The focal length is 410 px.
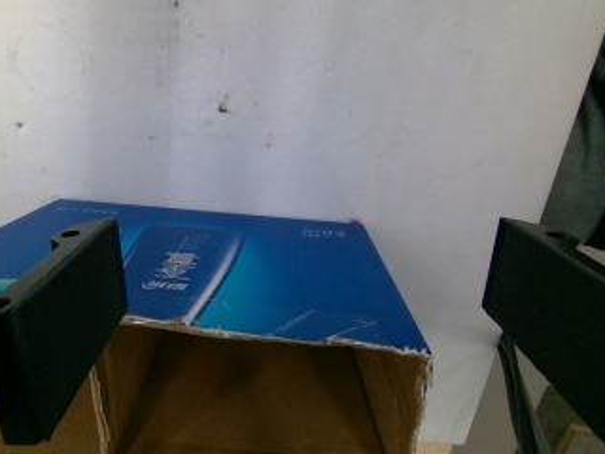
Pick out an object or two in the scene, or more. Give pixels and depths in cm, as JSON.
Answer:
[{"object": "box", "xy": [246, 275], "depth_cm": 22.3}]

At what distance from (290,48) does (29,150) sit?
0.701 feet

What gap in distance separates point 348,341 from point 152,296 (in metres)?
0.093

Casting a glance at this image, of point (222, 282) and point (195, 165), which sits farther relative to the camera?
point (195, 165)

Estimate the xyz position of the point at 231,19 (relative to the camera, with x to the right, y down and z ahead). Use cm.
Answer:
(-4.9, -14.3, 27.9)

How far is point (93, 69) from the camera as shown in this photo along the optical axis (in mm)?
284

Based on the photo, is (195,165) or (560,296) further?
(195,165)

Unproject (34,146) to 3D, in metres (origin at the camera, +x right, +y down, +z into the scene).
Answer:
(-0.207, -0.062, 0.300)

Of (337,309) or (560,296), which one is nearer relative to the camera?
(560,296)

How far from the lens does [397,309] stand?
0.692 ft

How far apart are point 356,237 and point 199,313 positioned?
0.499ft

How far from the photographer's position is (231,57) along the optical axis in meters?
0.288

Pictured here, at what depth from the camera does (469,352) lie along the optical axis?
0.389 meters

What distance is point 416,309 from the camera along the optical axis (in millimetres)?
369

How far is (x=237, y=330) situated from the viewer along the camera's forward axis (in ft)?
0.571

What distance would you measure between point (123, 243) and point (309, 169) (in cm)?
14.7

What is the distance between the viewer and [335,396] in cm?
28.3

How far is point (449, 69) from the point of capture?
11.84 inches
